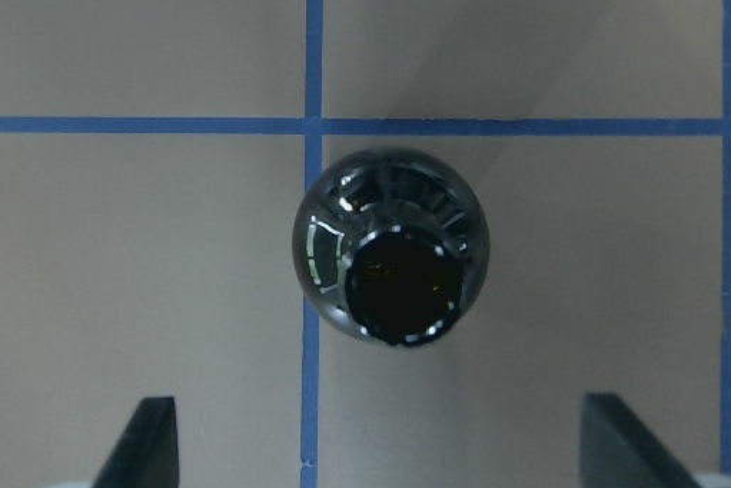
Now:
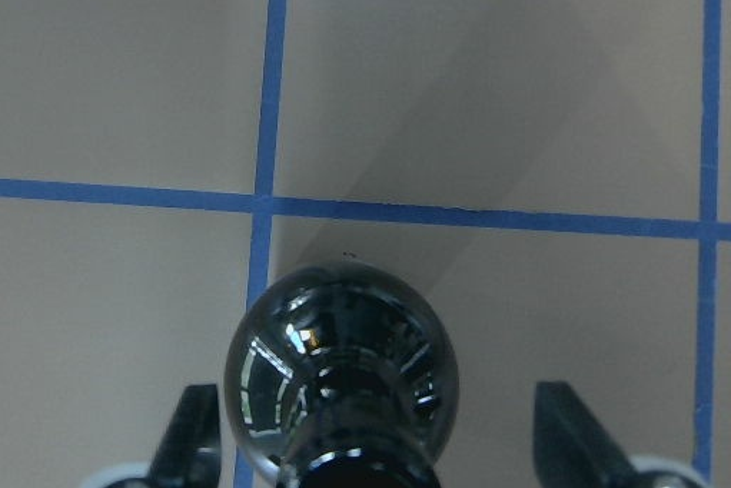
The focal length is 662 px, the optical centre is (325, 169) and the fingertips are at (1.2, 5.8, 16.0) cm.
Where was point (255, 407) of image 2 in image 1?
[321, 269]
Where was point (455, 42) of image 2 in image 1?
out of view
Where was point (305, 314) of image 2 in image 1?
[354, 185]
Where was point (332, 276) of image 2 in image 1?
[378, 156]
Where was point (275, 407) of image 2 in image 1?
[336, 263]
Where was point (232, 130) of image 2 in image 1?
[281, 61]
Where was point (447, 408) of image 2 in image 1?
[477, 266]
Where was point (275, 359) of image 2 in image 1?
[332, 227]
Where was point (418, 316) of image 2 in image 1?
[455, 189]
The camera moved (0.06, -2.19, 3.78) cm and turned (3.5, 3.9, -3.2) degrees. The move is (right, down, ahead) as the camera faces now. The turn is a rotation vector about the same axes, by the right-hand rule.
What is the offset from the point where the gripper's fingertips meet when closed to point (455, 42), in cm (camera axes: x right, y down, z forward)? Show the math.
Match in image 1: out of view, so can't triangulate
Depth: about 36.6 cm
Right of the camera = (x - centre x) * depth / focal length = (455 - 325) * 36.6 / 662 = 7.2 cm
Down from the camera = (y - centre y) * depth / focal length = (42 - 169) * 36.6 / 662 = -7.0 cm
From the fingertips = (right, down, depth) - fingertips = (7.2, -7.0, 36.6) - (1.2, 5.8, 16.0) = (6.0, -12.8, 20.6) cm
Would closing now pinch that exact spot? no
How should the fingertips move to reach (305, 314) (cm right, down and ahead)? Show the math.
Match in image 1: (354, 185)
Lens distortion: small
Without the rotation = (354, 185) rotated by (-3.5, -3.9, 3.2) degrees = (307, 226)
Parallax in y = 226 - 314 = -88 px
Pixels from centre = 226 - 169 = 57 px
Depth = (focal length * move down - pixels from centre * move ahead) / parallax = (662 * (-2.19) - 57 * 3.78) / (-88) = (-1449.78 - 215.46) / (-88) = -1665.24 / (-88) = 18.9 cm
Right of the camera = (x - centre x) * depth / focal length = (305 - 325) * 18.9 / 662 = -0.6 cm
Down from the camera = (y - centre y) * depth / focal length = (314 - 169) * 18.9 / 662 = 4.1 cm
From the fingertips = (right, down, depth) - fingertips = (-0.6, 4.1, 18.9) - (1.2, 5.8, 16.0) = (-1.8, -1.7, 2.9) cm
Would closing now pinch that exact spot? no
